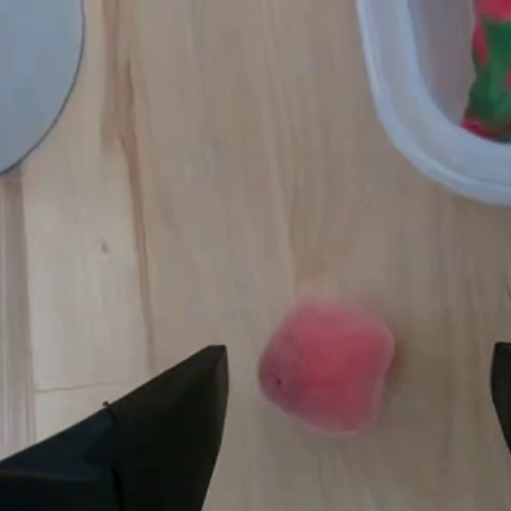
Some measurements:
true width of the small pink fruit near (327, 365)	2.8 centimeters.
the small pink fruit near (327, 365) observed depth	10.7 centimeters.
